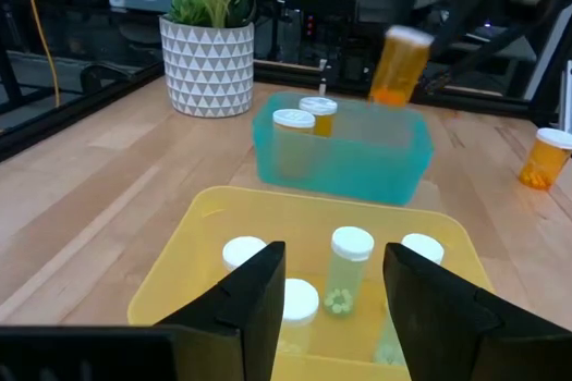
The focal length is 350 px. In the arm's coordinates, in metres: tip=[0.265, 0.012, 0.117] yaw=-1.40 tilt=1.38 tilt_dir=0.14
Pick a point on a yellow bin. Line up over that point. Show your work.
Yellow bin: pixel (231, 212)
Spot straight below the gripper: below the image
Gap right in the image ≈ -0.055 m
Gap up in the image ≈ 0.136 m
Image right, in the arm's axes = (cos(yaw), sin(yaw)) = (cos(-1.40), sin(-1.40)) = (0.170, -0.985)
Image up, in the arm's axes = (-sin(yaw), cos(yaw)) = (0.985, 0.170)
Move = gap right × image right + gap up × image up = -0.055 × (0.170, -0.985) + 0.136 × (0.985, 0.170) = (0.125, 0.077) m
Target = tip + move = (0.265, 0.012) + (0.125, 0.077) = (0.390, 0.089) m
Length of the move = √(0.125² + 0.077²) = 0.147 m
Lined up to begin with (within 0.02 m)? 0.147 ≥ 0.02, so no
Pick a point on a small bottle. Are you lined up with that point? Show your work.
Small bottle: pixel (352, 241)
Spot straight below the gripper: below the image
Gap right in the image ≈ 0.029 m
Gap up in the image ≈ 0.096 m
Image right, in the arm's axes = (cos(yaw), sin(yaw)) = (cos(-1.40), sin(-1.40)) = (0.170, -0.985)
Image up, in the arm's axes = (-sin(yaw), cos(yaw)) = (0.985, 0.170)
Move = gap right × image right + gap up × image up = 0.029 × (0.170, -0.985) + 0.096 × (0.985, 0.170) = (0.099, -0.012) m
Target = tip + move = (0.265, 0.012) + (0.099, -0.012) = (0.364, 0.000) m
Length of the move = √(0.099² + (-0.012)²) = 0.100 m
Lined up (within 0.02 m)? 0.100 ≥ 0.02, so no
